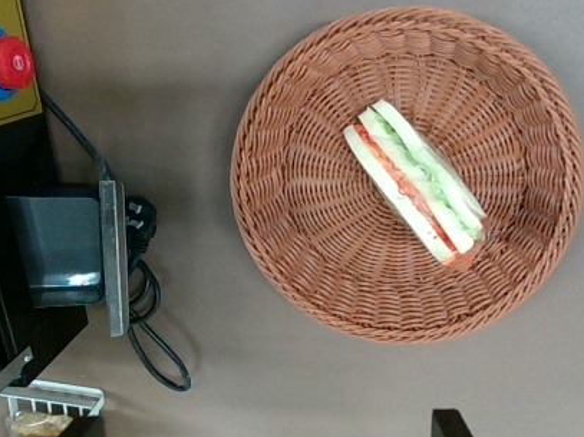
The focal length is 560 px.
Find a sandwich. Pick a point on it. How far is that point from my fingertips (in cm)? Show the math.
Where the fingertips would meet: pixel (302, 411), depth ≈ 16.3 cm
Sandwich: pixel (415, 179), depth ≈ 42.0 cm
Ahead = object depth - fingertip depth = 42.0 - 16.3 = 25.7 cm
Right of the fingertips ≈ 6.6 cm
Down from the fingertips ≈ -9.3 cm
Straight-line distance = √(ahead² + right² + down²) = √(25.7² + 6.6² + (-9.3)²) = 28.1 cm
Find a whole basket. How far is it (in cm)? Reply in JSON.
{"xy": [322, 234], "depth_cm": 53.4}
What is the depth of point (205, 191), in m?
0.541
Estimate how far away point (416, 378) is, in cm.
60.2
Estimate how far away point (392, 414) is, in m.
0.624
